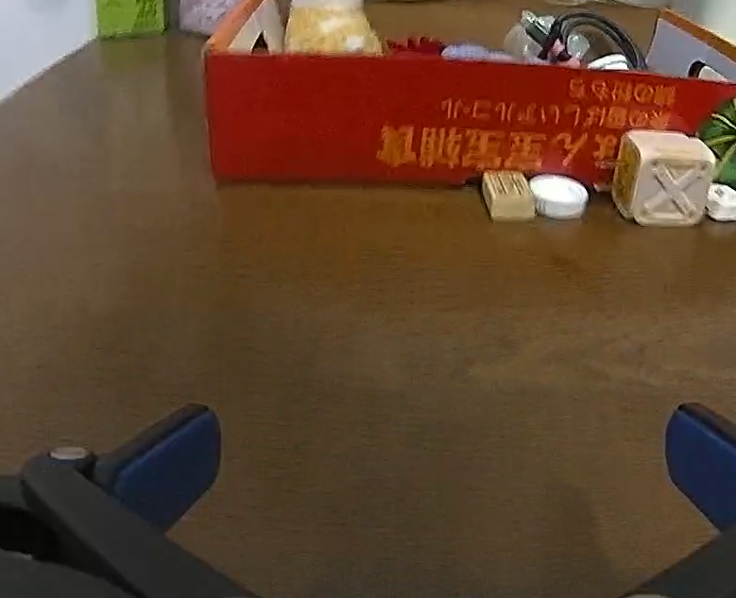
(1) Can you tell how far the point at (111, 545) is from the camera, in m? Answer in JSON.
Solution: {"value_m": 0.075}
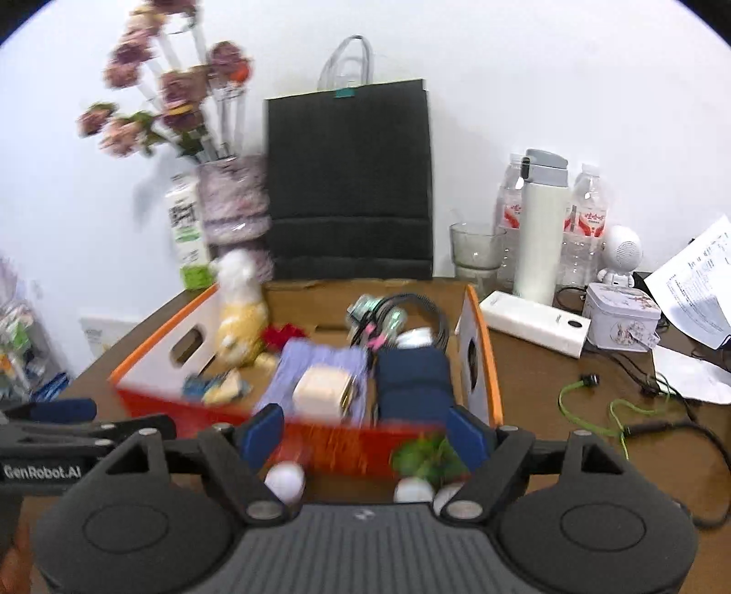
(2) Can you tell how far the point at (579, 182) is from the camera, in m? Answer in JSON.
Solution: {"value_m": 0.443}
